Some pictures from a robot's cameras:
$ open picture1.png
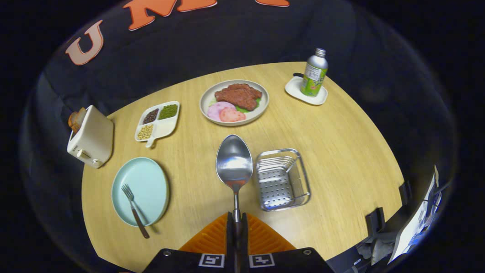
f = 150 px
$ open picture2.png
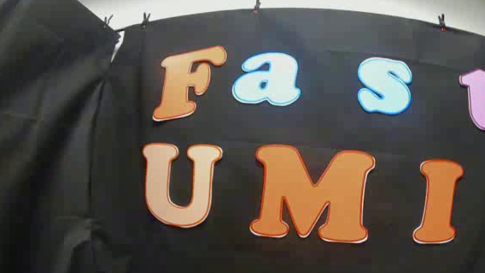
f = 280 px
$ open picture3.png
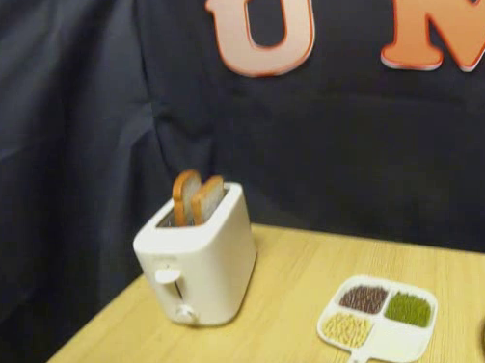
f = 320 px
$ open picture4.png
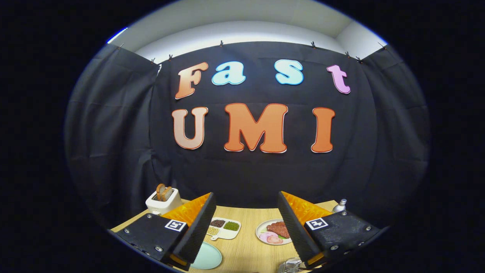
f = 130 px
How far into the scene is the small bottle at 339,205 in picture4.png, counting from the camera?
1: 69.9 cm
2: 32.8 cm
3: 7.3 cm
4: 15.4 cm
2
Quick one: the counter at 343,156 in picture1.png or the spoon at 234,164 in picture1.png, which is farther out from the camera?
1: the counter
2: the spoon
1
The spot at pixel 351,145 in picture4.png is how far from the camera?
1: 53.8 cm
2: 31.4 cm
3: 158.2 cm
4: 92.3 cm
1
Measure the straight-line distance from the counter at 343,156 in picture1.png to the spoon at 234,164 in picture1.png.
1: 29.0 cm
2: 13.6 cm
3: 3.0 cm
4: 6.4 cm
1
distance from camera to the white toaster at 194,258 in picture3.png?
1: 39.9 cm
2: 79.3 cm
1
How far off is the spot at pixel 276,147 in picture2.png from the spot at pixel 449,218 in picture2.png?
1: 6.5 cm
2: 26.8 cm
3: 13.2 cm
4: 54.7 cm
4
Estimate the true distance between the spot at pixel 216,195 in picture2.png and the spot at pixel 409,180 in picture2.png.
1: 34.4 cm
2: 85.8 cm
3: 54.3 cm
3
